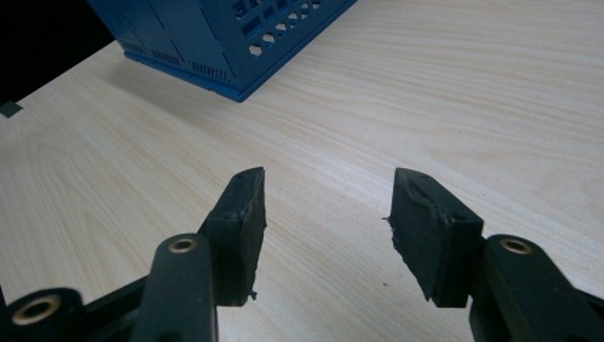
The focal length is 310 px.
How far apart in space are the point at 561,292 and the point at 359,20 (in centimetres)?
31.7

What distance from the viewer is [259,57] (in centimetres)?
27.8

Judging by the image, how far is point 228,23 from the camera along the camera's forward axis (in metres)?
0.241

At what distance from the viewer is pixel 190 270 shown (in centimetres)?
6.0

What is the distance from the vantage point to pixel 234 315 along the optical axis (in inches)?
6.34

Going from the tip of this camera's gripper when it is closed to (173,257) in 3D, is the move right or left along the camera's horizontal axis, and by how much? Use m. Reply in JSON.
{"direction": "left", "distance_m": 0.035}

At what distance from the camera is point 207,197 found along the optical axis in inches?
8.57

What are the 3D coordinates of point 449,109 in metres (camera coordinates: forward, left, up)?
(0.212, -0.102, 0.042)

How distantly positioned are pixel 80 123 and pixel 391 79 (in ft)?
1.049

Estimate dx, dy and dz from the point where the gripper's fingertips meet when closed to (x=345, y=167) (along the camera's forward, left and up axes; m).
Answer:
(0.091, -0.020, 0.009)

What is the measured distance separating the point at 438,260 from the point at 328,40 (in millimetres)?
281

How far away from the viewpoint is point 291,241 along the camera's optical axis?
180 millimetres

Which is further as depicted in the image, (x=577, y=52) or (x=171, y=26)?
(x=171, y=26)

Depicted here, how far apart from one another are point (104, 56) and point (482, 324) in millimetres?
522

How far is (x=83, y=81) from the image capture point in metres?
0.396

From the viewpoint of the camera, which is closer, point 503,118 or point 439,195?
point 439,195

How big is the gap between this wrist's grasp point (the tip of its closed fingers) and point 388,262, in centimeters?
7.1

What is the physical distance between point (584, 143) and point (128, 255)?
28.2cm

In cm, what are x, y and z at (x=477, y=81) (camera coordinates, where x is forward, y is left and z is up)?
(22.2, -12.7, 6.4)

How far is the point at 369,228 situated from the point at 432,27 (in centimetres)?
20.8

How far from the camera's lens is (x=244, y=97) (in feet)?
0.916

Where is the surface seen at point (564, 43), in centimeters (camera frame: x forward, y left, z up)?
(22.4, -19.1, 9.2)

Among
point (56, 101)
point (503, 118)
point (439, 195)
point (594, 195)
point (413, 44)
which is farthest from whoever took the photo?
point (56, 101)

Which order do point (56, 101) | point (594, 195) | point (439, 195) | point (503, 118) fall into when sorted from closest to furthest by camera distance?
point (439, 195)
point (594, 195)
point (503, 118)
point (56, 101)

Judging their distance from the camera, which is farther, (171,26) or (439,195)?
(171,26)

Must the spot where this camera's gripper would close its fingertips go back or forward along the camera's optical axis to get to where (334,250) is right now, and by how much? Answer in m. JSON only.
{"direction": "forward", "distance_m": 0.057}

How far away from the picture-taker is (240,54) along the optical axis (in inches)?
10.26
